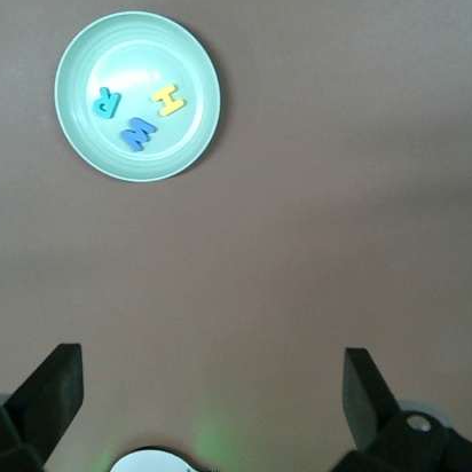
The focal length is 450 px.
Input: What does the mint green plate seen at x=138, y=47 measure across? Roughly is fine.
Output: about 201 millimeters
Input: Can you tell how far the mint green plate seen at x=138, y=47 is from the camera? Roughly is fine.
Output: about 533 millimeters
